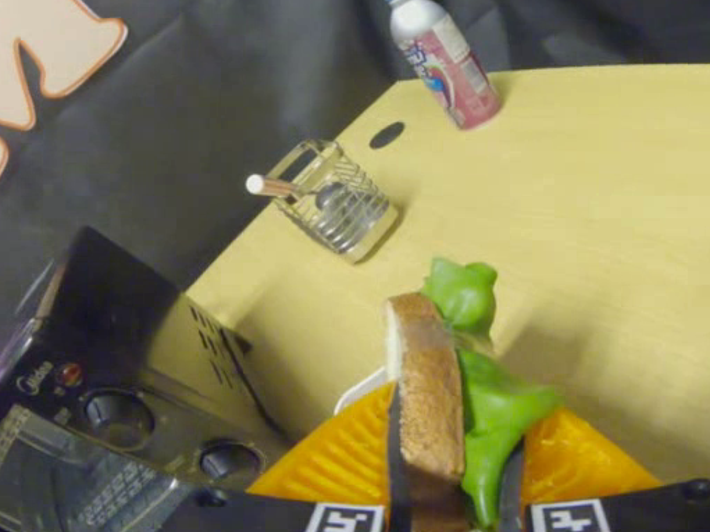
depth separation point (191, 384) to point (509, 249)	6 cm
point (587, 245) vs point (289, 114) farther	point (289, 114)
farther from lens, point (513, 309) or point (592, 377)	point (513, 309)
range point (509, 249) to point (191, 384)	23 cm
point (343, 27) distance from lens	65 cm
distance from point (343, 27) to point (587, 245)	60 cm
